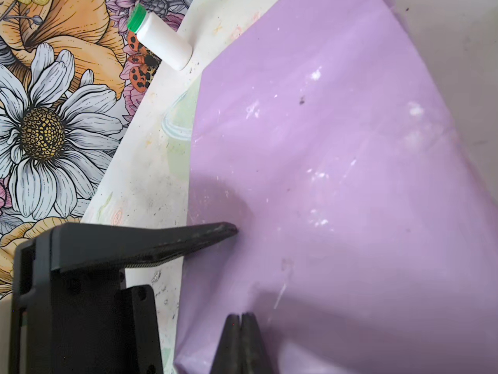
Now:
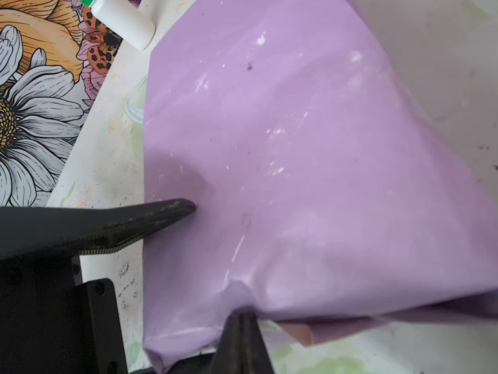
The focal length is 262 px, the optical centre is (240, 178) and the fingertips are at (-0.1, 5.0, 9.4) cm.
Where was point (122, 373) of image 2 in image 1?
out of view
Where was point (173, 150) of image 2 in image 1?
[219, 173]
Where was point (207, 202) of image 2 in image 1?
[248, 228]
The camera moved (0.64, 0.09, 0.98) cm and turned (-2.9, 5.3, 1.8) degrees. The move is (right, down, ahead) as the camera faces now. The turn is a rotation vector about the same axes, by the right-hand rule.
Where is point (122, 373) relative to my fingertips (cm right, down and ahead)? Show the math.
Same point in image 1: out of view, so can't triangulate
Depth by eye ≈ 14.0 cm
Right of the camera ≈ -6.3 cm
Down from the camera ≈ 9.7 cm
Offset = (right, down, depth) - fingertips = (-6.3, 9.7, 14.0) - (-0.1, 5.0, 9.4) = (-6.2, 4.7, 4.6) cm
Would the fingertips close on that exact spot? no
